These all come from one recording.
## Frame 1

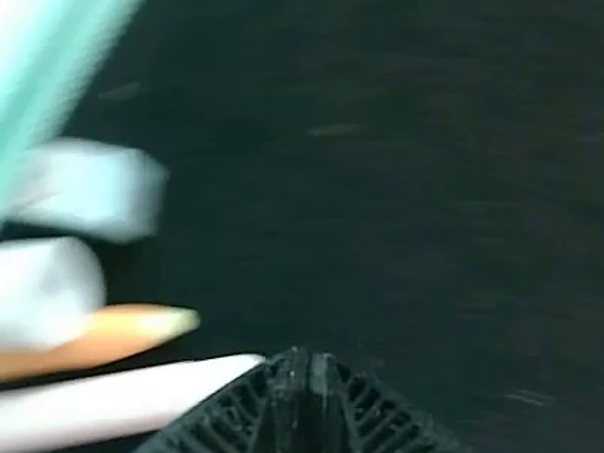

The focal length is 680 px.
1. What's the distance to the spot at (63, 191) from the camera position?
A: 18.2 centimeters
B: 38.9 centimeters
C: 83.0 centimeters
A
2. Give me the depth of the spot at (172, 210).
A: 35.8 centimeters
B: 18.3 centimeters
B
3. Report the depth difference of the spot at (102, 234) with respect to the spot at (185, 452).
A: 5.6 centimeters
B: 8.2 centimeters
B
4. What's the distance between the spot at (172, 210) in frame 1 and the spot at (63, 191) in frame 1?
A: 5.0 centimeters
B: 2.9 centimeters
B
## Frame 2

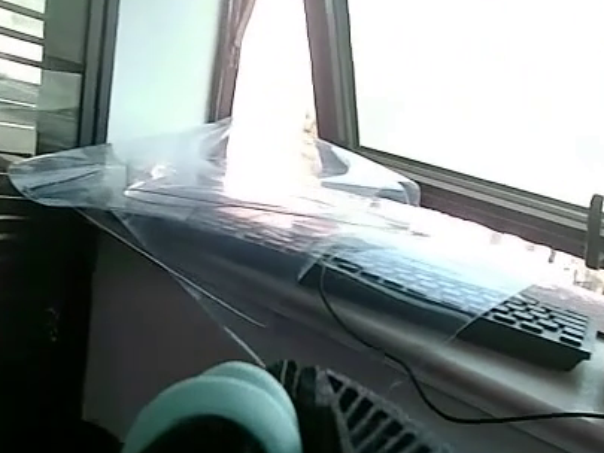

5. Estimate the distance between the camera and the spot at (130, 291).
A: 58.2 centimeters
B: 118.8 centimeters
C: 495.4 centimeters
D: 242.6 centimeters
A
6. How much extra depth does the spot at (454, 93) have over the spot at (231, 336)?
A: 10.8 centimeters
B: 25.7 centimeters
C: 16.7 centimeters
C
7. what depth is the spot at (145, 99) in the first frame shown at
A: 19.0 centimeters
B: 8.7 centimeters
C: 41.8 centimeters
A
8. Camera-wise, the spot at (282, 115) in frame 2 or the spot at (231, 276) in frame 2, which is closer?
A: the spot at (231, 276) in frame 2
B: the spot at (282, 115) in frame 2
A
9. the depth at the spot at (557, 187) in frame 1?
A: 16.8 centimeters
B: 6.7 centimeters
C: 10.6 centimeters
A
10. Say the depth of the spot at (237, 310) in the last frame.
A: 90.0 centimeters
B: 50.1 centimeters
B
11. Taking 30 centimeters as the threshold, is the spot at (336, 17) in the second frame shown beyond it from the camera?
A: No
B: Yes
B
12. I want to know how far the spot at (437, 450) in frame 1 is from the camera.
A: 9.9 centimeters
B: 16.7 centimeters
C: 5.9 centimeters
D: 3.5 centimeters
A
